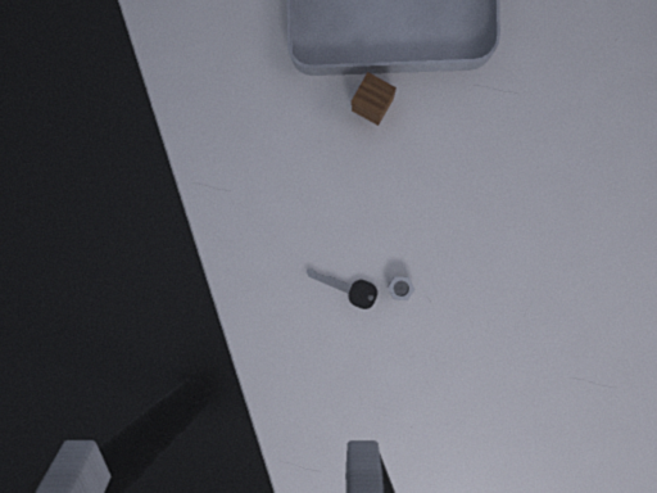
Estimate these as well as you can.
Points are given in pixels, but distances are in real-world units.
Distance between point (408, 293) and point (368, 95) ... 13.4 cm
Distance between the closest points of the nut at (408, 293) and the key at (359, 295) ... 0.7 cm
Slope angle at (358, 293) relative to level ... 0°
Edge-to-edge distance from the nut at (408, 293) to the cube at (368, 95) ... 10.6 cm
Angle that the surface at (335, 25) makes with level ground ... 0°
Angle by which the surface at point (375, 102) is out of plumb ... 90°
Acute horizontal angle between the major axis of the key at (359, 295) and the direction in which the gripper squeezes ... 22°
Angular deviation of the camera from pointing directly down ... 4°
